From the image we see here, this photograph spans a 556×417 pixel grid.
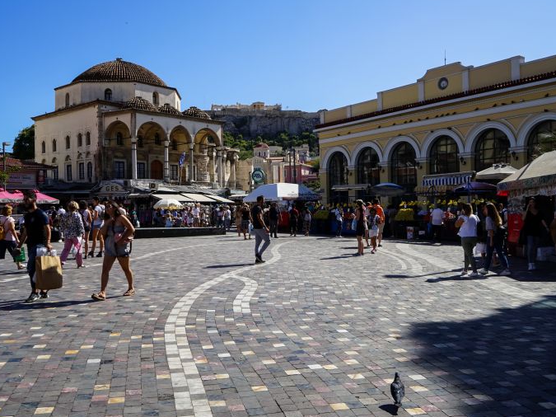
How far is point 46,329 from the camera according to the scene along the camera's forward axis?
6.73 metres

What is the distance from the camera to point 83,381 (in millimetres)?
4768

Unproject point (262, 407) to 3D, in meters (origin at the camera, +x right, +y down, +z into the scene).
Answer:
(-0.12, 1.54, 4.17)

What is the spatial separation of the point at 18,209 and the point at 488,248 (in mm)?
31310

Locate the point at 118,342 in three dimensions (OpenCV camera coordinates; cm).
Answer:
(-182, 152, 609)

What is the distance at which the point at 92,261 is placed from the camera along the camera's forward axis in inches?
581

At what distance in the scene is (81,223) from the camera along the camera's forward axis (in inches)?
488

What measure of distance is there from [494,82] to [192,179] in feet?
107

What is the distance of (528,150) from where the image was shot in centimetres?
2718

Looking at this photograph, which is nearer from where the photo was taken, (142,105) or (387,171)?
(387,171)

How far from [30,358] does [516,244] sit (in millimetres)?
14005

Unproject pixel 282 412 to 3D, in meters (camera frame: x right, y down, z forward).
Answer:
(0.04, 1.54, 4.07)

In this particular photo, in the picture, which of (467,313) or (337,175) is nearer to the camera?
(467,313)

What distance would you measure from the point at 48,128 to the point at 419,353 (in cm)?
5832

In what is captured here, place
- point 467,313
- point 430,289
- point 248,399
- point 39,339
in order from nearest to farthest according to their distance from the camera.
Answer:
point 248,399 < point 39,339 < point 467,313 < point 430,289

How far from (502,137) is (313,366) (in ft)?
87.8

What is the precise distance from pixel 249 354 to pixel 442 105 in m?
28.5

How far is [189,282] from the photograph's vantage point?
35.3 ft

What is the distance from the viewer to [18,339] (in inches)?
245

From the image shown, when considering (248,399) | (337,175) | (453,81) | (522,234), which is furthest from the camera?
(337,175)

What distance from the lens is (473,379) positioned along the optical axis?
481 centimetres

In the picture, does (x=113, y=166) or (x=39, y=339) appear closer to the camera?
(x=39, y=339)

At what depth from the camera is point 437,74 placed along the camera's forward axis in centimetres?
3209
